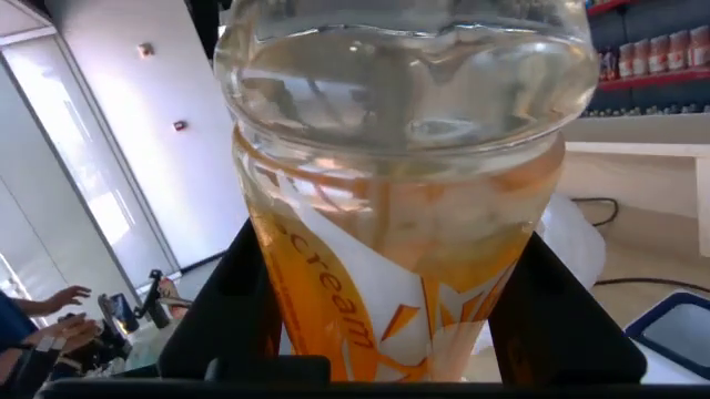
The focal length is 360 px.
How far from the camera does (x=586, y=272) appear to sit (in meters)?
0.419

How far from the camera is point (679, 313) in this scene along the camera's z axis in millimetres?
349

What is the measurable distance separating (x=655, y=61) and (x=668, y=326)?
210.6cm

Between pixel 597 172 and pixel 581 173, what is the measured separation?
0.037 m

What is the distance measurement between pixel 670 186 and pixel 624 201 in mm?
105

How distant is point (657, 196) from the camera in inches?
25.01

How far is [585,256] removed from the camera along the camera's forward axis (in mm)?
417

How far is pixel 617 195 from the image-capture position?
72.0 centimetres

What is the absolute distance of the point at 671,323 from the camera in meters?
0.345

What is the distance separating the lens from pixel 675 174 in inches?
23.32

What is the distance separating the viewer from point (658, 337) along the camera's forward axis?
34.0 centimetres

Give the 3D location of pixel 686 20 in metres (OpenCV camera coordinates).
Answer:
(1.703, -0.911, 1.849)

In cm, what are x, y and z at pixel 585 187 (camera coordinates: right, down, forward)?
(50.4, -2.2, 78.4)

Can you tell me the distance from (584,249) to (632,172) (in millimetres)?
370

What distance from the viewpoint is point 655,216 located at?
2.038ft

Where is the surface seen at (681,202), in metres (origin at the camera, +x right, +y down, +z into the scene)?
(0.548, 0.007, 0.600)
